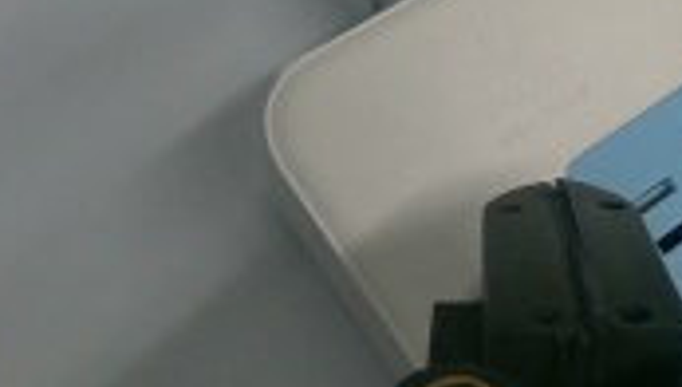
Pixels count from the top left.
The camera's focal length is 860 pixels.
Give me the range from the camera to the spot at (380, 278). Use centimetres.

about 11.3 cm

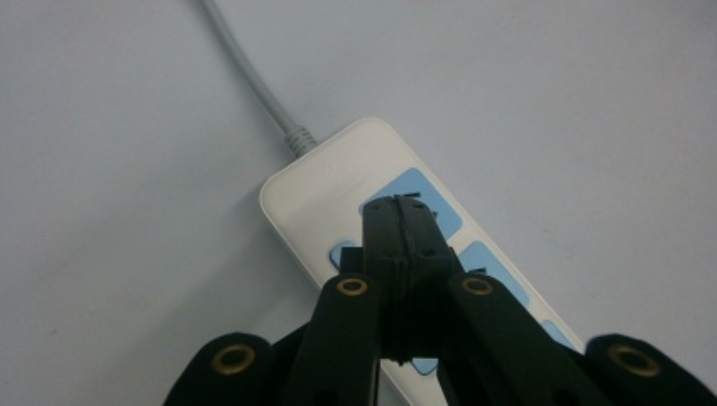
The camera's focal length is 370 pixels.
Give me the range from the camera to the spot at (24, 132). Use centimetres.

about 18.0 cm

